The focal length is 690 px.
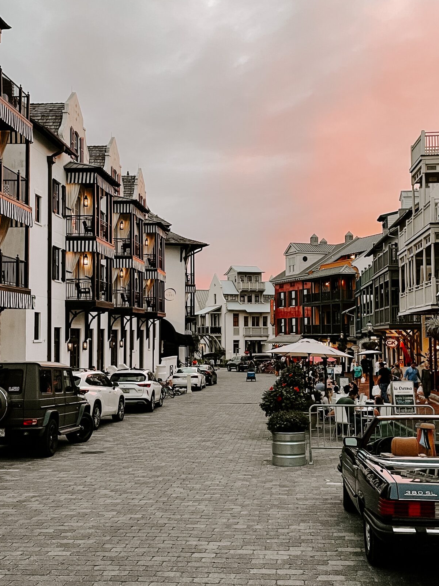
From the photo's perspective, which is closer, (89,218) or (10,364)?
(10,364)

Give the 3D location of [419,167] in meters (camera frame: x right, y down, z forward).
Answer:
(8.95, -5.61, 30.66)

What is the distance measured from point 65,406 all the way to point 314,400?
21.7 feet

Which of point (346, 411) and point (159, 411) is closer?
point (346, 411)

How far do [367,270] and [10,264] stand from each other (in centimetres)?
3994

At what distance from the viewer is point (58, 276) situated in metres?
31.2

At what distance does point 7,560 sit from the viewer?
693cm

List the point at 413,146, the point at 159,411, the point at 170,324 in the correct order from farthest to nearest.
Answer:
the point at 170,324 > the point at 413,146 > the point at 159,411

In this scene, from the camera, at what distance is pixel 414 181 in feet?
105

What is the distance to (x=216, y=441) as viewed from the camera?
675 inches

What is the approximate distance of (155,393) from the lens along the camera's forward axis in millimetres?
28093

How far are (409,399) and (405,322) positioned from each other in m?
22.3

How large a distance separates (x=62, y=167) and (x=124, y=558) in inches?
1070

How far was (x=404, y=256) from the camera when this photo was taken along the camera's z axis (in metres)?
35.9

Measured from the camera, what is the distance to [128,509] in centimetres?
931

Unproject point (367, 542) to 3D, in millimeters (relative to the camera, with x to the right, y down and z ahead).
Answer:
(1443, 2439, 6643)

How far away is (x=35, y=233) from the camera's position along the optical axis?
28310 mm

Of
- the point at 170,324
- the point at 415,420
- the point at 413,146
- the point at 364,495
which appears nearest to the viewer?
the point at 364,495

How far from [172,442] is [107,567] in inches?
404

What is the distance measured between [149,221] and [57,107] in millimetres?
18962

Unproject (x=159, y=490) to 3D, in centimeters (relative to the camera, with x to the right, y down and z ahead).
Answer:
(-94, 309, 1070)

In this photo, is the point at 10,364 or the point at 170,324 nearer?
the point at 10,364

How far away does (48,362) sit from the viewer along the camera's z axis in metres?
15.2
